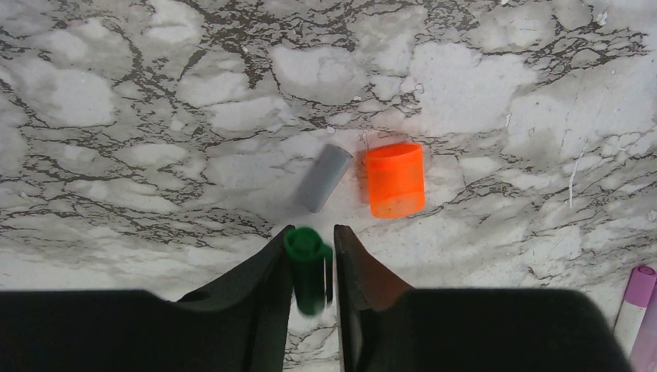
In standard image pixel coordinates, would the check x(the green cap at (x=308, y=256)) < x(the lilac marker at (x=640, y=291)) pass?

yes

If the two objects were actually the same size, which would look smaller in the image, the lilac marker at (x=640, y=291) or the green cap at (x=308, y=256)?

the lilac marker

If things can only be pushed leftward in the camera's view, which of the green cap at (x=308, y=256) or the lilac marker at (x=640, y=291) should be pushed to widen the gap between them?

the green cap

